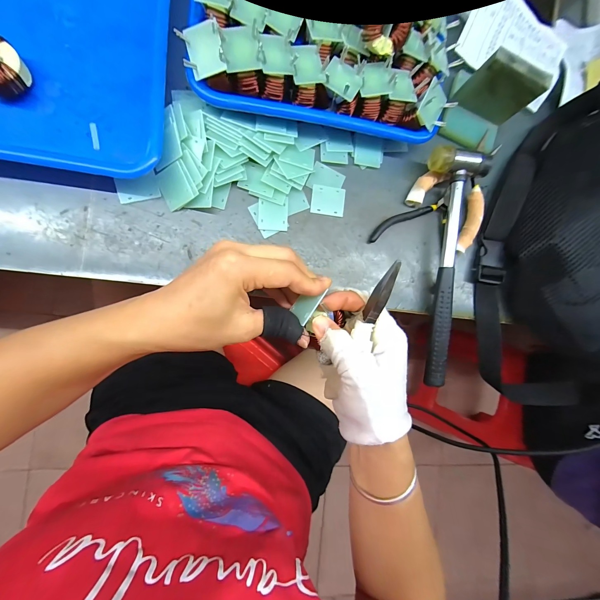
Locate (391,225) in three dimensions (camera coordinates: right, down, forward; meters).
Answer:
(0.100, -0.081, 0.287)

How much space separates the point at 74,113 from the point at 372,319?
314 mm

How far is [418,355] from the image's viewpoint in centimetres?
107.8

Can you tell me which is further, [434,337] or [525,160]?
[525,160]

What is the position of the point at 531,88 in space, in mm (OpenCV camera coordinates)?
(231, -211, 263)

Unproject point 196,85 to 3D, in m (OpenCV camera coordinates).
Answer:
(-0.088, -0.182, 0.224)

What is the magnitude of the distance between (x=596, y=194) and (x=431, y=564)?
0.387 metres

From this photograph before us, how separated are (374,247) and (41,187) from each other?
31.1 cm

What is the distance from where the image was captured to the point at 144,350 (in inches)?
6.96

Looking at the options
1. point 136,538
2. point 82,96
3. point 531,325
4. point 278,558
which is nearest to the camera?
point 136,538

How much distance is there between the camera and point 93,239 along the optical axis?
0.236 m

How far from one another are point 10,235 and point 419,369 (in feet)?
3.871

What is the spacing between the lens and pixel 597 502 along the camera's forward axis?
0.510 metres

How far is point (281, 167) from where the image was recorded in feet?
0.844

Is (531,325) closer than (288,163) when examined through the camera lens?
No

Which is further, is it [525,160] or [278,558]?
[525,160]

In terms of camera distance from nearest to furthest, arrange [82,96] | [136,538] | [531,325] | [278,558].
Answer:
[136,538] < [278,558] < [82,96] < [531,325]

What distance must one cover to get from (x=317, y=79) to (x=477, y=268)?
0.839 ft

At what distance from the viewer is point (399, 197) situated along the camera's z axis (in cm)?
29.3

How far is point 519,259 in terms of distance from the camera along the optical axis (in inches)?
11.28

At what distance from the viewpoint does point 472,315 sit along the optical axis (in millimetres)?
308

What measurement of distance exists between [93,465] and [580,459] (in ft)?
2.713

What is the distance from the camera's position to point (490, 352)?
0.295 meters
